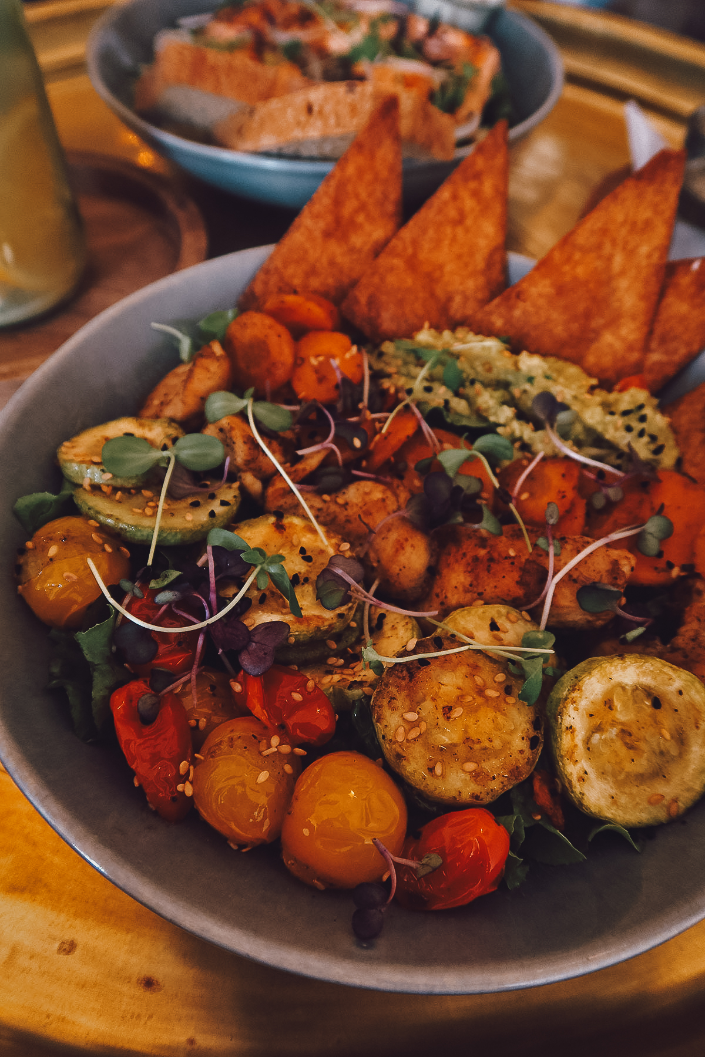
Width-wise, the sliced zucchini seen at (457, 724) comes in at 41 mm.
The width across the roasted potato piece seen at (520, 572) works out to 22 mm.
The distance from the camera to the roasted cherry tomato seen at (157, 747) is 161 mm.
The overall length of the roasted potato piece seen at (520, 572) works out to 51 mm.
